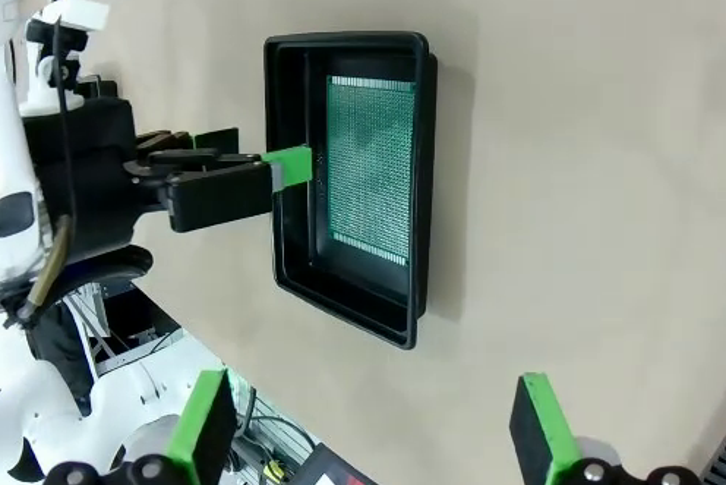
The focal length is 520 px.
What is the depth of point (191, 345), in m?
0.909
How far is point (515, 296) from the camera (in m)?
0.292
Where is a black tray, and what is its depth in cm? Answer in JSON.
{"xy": [352, 95], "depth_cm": 33.8}
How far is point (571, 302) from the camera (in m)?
0.267
